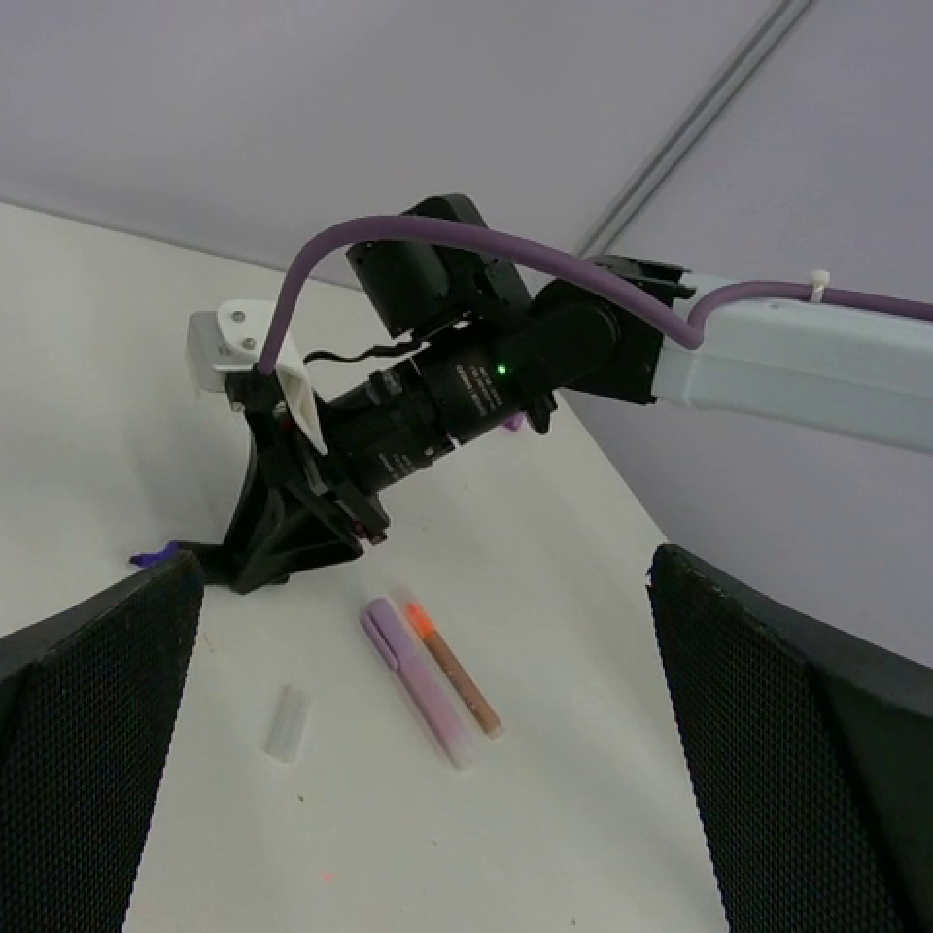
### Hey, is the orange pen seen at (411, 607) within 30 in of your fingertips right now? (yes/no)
Yes.

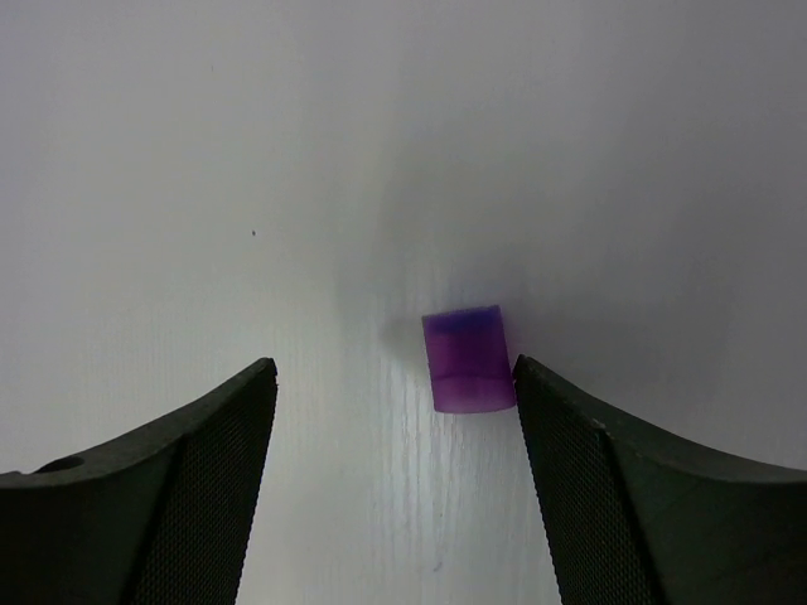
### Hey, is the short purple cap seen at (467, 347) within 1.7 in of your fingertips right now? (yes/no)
Yes.

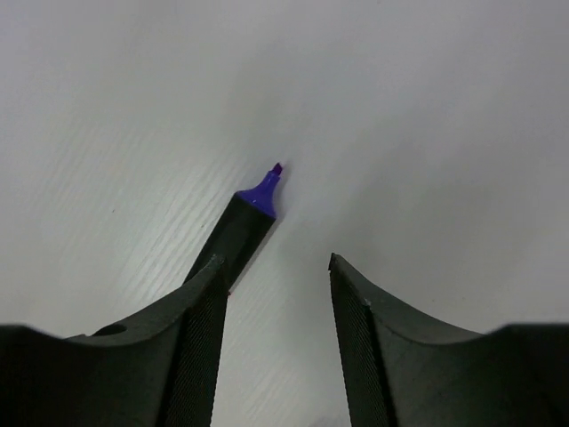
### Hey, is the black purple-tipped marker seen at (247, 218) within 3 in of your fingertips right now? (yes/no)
Yes.

